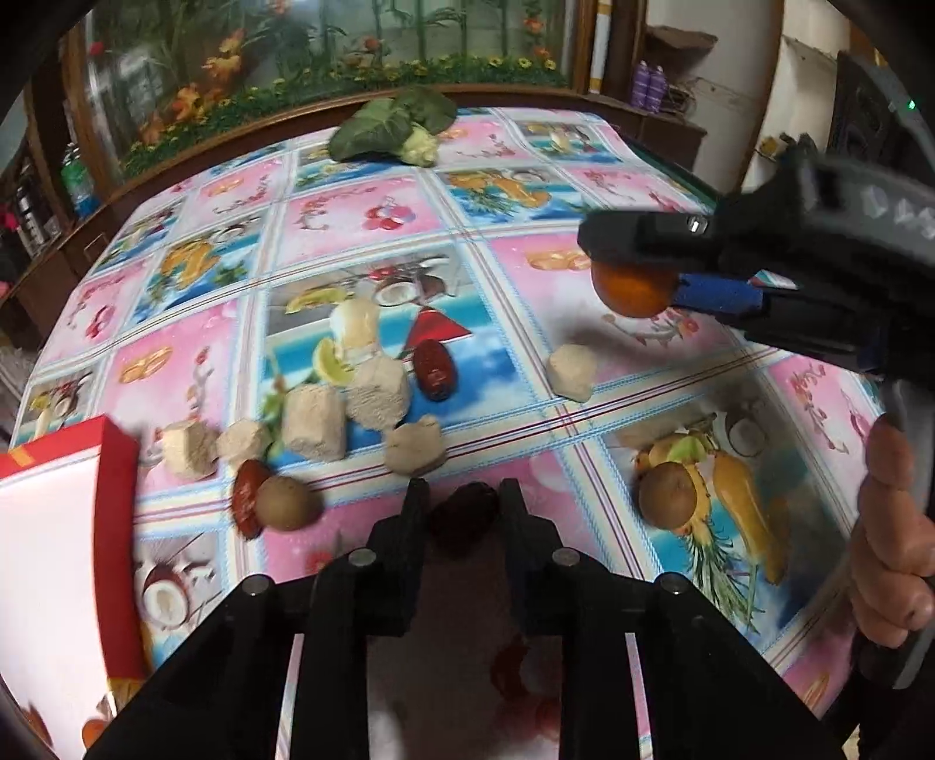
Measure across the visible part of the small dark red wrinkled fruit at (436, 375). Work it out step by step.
Real size ≈ 2.8 cm
Opposite edges: (424, 340), (444, 399)
Apparent size = √((444 - 424)² + (399 - 340)²) = 62 px
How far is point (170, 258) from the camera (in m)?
0.240
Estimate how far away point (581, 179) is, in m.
0.313
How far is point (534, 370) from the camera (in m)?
0.165
